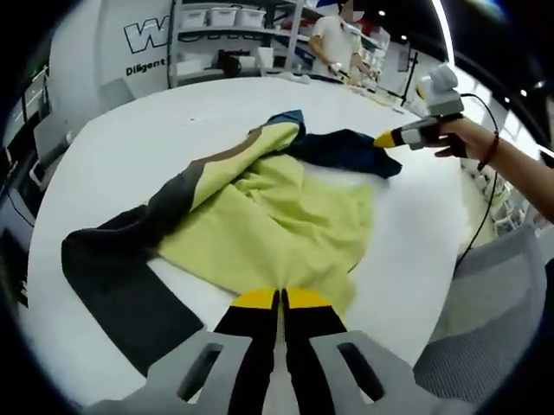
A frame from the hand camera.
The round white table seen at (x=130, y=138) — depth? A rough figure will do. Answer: 31 centimetres
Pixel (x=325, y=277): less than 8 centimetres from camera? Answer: no
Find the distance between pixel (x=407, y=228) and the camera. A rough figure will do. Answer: 23 centimetres
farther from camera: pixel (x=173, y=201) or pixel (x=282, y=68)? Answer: pixel (x=282, y=68)
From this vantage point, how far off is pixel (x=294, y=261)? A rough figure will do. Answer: 14 centimetres
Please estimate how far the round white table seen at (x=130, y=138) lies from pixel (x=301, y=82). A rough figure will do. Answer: 98 centimetres
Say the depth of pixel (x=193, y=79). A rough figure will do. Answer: 159 centimetres
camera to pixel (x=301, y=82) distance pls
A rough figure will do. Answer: 92 centimetres
